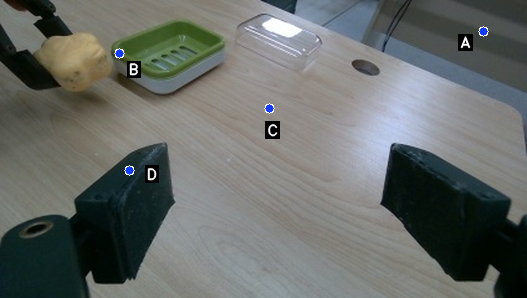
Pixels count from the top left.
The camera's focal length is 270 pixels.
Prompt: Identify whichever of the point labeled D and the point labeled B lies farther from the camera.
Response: point labeled B

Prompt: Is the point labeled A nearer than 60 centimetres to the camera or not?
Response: no

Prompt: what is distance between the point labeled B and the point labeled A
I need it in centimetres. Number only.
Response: 147.6

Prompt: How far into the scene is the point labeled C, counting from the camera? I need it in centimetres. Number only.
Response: 34.6

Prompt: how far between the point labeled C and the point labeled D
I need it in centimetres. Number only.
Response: 28.2

